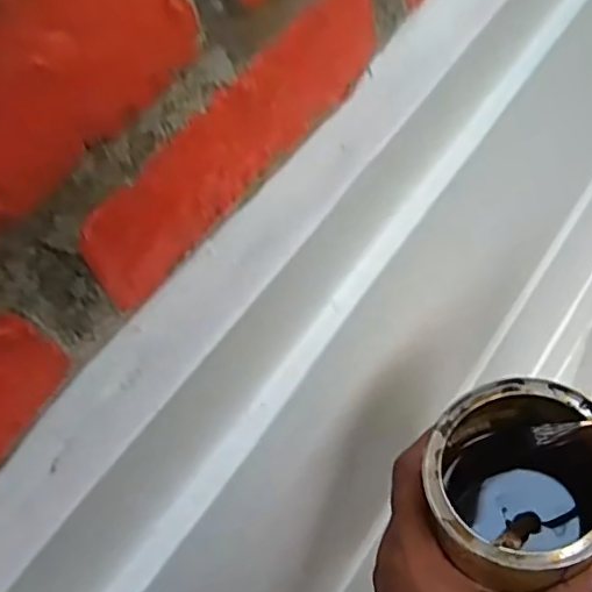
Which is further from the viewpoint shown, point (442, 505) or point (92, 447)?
point (442, 505)

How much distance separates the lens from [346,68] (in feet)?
0.975

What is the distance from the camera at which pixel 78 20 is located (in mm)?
192

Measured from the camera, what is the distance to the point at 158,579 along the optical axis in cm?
27.0

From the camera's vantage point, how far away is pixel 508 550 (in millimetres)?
266

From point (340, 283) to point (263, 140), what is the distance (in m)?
0.082

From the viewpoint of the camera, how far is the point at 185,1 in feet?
0.704

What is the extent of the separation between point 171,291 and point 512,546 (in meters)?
0.179

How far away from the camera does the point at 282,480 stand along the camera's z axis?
0.333 metres

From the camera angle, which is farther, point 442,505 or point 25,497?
point 442,505

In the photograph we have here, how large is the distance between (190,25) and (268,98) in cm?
4.7

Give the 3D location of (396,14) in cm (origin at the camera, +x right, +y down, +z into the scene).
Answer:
(4.8, -11.7, 31.3)

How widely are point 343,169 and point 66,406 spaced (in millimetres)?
143

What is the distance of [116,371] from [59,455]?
0.111ft

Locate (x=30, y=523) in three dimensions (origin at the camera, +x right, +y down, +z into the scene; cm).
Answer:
(-8.3, 7.6, 22.4)

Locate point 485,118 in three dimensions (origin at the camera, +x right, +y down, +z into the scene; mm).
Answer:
(109, -95, 378)

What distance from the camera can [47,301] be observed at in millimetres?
231

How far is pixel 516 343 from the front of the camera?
3.393 ft

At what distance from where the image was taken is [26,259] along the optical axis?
0.712 ft
